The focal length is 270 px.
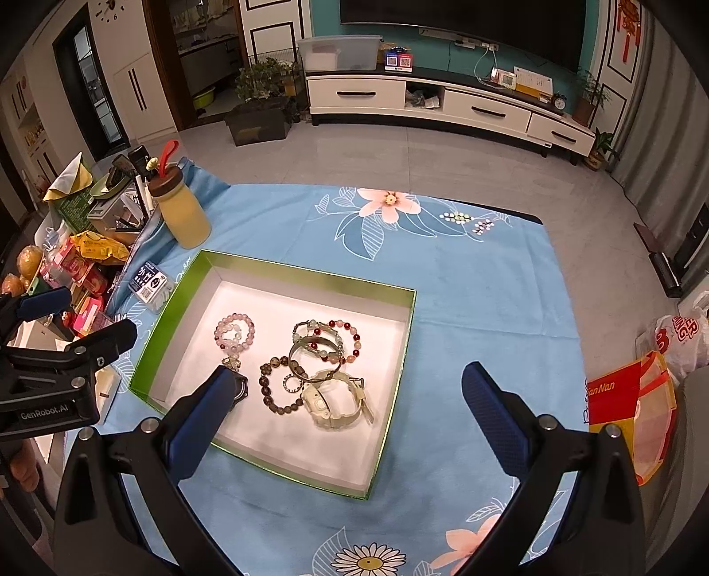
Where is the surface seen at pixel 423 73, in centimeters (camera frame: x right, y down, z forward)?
(45.4, -132.5, 125.3)

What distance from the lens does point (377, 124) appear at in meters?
1.58

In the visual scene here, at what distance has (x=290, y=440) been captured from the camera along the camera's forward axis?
10.13 inches

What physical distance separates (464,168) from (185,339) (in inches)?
58.69

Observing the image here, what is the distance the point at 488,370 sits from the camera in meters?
0.29

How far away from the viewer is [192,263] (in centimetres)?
30.7

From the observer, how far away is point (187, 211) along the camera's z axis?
37.5 centimetres

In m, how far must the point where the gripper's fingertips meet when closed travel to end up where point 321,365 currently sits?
0.19

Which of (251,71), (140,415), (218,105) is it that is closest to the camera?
(140,415)

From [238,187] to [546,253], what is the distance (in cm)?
60.4

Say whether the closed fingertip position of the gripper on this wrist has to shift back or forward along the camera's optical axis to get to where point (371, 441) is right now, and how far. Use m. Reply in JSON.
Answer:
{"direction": "forward", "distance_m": 0.126}

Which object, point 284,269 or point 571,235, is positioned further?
point 571,235

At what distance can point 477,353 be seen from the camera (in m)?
0.30

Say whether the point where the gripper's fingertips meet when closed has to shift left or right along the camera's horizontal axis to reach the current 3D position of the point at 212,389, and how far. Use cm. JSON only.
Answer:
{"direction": "left", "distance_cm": 5.3}

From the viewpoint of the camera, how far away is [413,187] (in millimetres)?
1202

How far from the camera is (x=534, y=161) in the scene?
140.2 cm

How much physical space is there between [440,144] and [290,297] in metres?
1.53

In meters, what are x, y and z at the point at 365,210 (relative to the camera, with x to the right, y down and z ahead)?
(0.025, -0.131, 0.448)

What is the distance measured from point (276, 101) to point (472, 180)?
4.294ft

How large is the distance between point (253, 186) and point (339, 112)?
1.35 meters

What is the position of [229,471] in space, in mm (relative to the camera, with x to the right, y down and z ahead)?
(-136, 208, 235)

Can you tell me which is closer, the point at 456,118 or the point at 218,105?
the point at 456,118

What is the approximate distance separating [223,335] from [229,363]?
1.65 inches

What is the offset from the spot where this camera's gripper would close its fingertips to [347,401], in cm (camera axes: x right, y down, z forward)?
(-0.4, 8.8, 15.2)

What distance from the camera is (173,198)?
34.3 centimetres

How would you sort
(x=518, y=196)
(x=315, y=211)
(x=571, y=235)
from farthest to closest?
(x=518, y=196) → (x=571, y=235) → (x=315, y=211)
